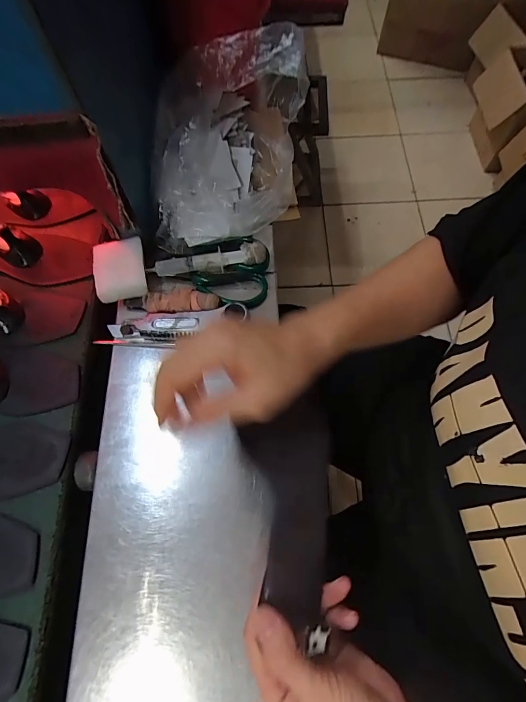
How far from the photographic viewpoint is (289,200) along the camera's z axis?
19.27 inches

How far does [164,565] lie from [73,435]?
0.571 feet

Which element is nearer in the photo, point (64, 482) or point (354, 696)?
point (354, 696)

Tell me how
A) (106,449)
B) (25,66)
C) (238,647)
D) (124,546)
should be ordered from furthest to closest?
(106,449)
(124,546)
(238,647)
(25,66)

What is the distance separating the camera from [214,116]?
0.49 m

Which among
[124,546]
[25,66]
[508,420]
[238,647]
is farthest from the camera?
[124,546]

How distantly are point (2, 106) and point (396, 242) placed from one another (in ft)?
5.00

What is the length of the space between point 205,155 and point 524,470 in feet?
1.46

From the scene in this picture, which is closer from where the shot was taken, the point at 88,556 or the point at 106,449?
the point at 88,556

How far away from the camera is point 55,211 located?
20.77 inches

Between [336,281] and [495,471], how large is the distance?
50.59 inches

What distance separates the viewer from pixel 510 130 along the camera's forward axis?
5.443 feet

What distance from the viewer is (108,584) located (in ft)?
1.11

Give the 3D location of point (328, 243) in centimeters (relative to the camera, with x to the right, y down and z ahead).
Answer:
(28.3, -46.3, 156.4)

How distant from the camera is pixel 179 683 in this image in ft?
1.01

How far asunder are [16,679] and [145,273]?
0.41 meters

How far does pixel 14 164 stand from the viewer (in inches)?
13.14

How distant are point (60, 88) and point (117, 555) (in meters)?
0.41

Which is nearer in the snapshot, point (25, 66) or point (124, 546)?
point (25, 66)

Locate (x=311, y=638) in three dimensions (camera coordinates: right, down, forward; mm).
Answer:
(29, 172, 218)

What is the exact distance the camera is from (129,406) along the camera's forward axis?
401mm

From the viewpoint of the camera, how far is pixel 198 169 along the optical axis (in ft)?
1.43

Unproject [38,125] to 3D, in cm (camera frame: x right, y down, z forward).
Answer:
(-18.7, -18.8, 30.4)
